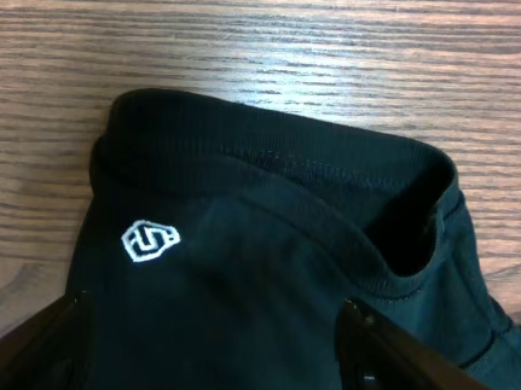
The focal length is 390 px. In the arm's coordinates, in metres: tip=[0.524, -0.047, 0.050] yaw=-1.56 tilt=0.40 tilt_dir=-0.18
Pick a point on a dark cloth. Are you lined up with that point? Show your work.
Dark cloth: pixel (311, 207)
Going straight down, the gripper lands at: (204, 257)
Gap right in the picture ≈ 0.038 m
Gap up in the picture ≈ 0.019 m
Picture right, in the arm's axes = (cos(yaw), sin(yaw)) = (cos(-1.56), sin(-1.56)) = (0.011, -1.000)
Picture up, in the arm's axes = (-sin(yaw), cos(yaw)) = (1.000, 0.011)
Move = gap right × picture right + gap up × picture up = 0.038 × (0.011, -1.000) + 0.019 × (1.000, 0.011) = (0.019, -0.038) m
Goal = tip + move = (0.524, -0.047) + (0.019, -0.038) = (0.543, -0.085) m
Length of the move = √(0.019² + (-0.038)²) = 0.042 m
Lined up (within 0.02 m)? 0.042 ≥ 0.02, so no
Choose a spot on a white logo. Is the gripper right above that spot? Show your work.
White logo: pixel (150, 238)
Going straight down, the gripper lands at: (204, 257)
Gap right in the picture ≈ -0.020 m
Gap up in the picture ≈ 0.007 m
Picture right, in the arm's axes = (cos(yaw), sin(yaw)) = (cos(-1.56), sin(-1.56)) = (0.011, -1.000)
Picture up, in the arm's axes = (-sin(yaw), cos(yaw)) = (1.000, 0.011)
Move = gap right × picture right + gap up × picture up = -0.020 × (0.011, -1.000) + 0.007 × (1.000, 0.011) = (0.007, 0.020) m
Goal = tip + move = (0.524, -0.047) + (0.007, 0.020) = (0.531, -0.027) m
Length of the move = √(0.007² + 0.020²) = 0.021 m
Lined up (within 0.02 m)? 0.021 ≥ 0.02, so no
